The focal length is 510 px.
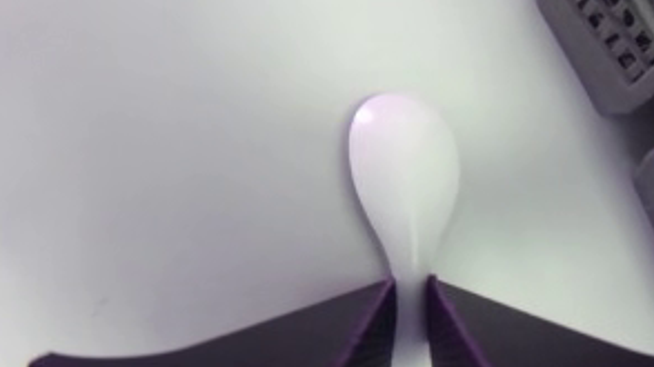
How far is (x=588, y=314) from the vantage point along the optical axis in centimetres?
11.3

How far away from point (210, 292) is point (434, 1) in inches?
3.94

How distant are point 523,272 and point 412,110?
0.050 m

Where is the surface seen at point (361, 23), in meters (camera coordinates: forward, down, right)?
(0.136, -0.044, 0.009)

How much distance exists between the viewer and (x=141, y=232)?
0.403ft

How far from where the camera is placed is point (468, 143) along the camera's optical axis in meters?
0.126

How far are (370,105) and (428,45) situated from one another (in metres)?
0.026

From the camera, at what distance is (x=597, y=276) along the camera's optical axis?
0.379 feet

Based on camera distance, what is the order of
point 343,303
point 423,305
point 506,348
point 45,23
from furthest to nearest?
point 45,23 > point 423,305 > point 343,303 > point 506,348

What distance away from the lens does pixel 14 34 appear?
0.140 m

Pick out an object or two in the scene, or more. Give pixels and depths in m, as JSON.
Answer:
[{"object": "spoon bowl", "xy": [405, 172], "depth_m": 0.121}]

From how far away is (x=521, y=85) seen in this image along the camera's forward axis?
130 mm

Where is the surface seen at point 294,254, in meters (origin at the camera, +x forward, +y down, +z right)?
(0.120, 0.017, -0.008)

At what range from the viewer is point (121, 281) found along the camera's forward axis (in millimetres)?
120

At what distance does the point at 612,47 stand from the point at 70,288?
15.4 centimetres

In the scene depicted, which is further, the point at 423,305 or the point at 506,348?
the point at 423,305

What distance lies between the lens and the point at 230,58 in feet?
0.440

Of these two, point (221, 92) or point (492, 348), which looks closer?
point (492, 348)
